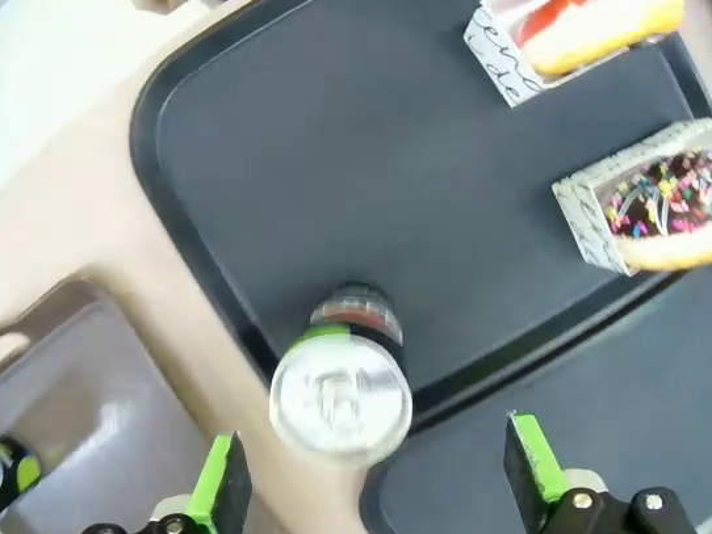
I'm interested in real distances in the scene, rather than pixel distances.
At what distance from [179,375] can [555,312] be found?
0.792 ft

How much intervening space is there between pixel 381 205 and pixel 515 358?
4.89 inches

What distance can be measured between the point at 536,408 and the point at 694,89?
0.783 feet

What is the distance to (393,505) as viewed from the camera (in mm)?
298

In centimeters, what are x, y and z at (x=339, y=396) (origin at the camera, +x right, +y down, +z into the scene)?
(-0.6, 4.5, 16.2)

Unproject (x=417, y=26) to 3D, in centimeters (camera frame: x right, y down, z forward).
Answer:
(3.4, -13.9, 24.9)

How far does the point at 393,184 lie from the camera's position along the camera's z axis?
0.871 ft

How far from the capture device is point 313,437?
16.7cm

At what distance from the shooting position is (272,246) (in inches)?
10.76

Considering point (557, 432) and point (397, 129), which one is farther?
point (557, 432)

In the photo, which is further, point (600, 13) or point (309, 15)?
point (309, 15)

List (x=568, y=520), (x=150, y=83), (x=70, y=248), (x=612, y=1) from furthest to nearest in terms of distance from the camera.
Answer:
(x=70, y=248) → (x=150, y=83) → (x=612, y=1) → (x=568, y=520)

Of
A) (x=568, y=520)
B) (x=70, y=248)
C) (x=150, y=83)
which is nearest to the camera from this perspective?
(x=568, y=520)

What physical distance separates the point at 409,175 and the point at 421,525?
0.780 ft

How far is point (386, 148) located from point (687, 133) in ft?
0.575

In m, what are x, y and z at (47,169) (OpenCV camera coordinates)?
(-0.208, -0.068, 0.272)

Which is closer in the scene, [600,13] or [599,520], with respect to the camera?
[599,520]

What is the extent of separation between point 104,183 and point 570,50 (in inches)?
10.74

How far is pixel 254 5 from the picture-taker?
24.1cm

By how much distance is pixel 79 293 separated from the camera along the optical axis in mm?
270

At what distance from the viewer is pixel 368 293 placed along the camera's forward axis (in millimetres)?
263

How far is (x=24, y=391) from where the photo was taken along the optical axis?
29.8cm

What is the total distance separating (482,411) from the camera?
0.285 meters
